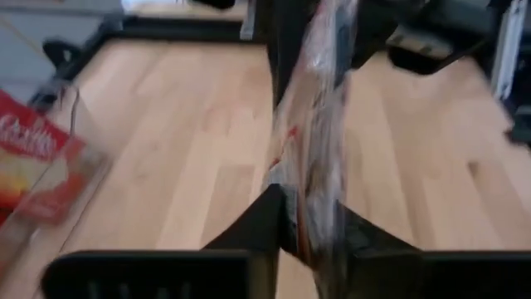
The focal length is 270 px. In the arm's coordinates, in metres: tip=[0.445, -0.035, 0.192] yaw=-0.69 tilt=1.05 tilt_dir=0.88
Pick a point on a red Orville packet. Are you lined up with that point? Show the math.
Red Orville packet: pixel (41, 150)
Going straight down, the gripper lands at: (292, 199)
Error right in the image ≈ -0.271 m
Error up in the image ≈ 0.141 m
Image right, in the arm's axes = (cos(yaw), sin(yaw)) = (cos(-0.69), sin(-0.69)) = (0.771, -0.637)
Image up, in the arm's axes = (-sin(yaw), cos(yaw)) = (0.637, 0.771)
Move = error right × image right + error up × image up = -0.271 × (0.771, -0.637) + 0.141 × (0.637, 0.771) = (-0.119, 0.281) m
New position = tip + move = (0.445, -0.035) + (-0.119, 0.281) = (0.326, 0.246) m
Distance to move = √((-0.119)² + 0.281²) = 0.305 m
Lined up (within 0.02 m)? 0.305 ≥ 0.02, so no
